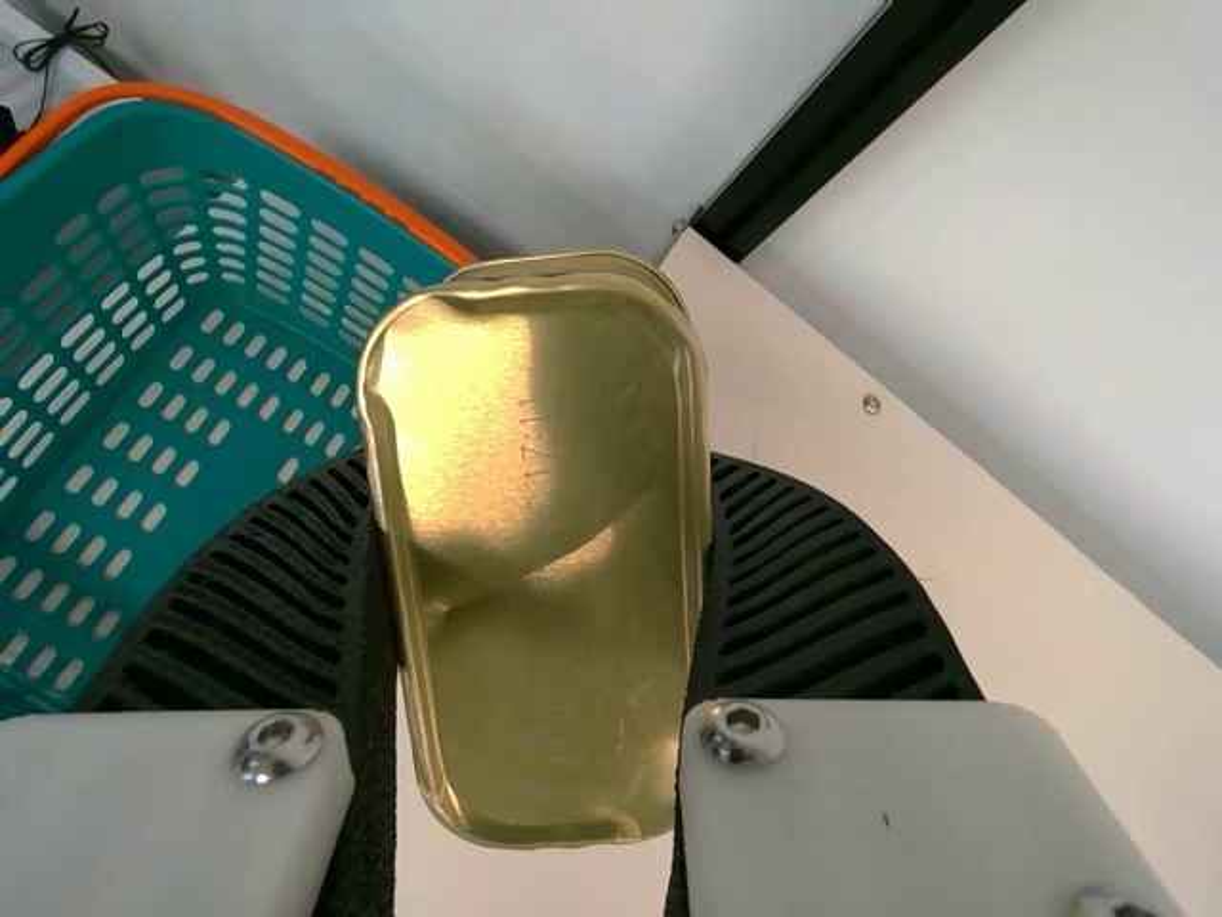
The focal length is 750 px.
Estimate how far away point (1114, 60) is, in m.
0.334
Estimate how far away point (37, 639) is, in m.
0.481
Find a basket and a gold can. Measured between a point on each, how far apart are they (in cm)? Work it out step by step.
Basket: at (220, 404), depth: about 56.1 cm
Gold can: at (545, 575), depth: about 10.7 cm
Difference across the image: about 29.1 cm
Depth difference = 56.1 - 10.7 = 45.4 cm
Straight-line distance = sqrt(difference across the image^2 + depth difference^2) = sqrt(29.1^2 + 45.4^2) = 53.9 cm
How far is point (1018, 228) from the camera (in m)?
0.424
